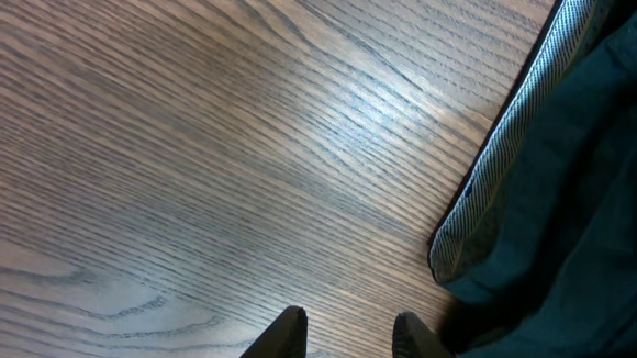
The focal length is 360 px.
What is the full left/right, up/down, forward/back move of the jaws toward the dark fabric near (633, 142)? 15.7 centimetres to the right; 1.4 centimetres up; 12.0 centimetres forward.
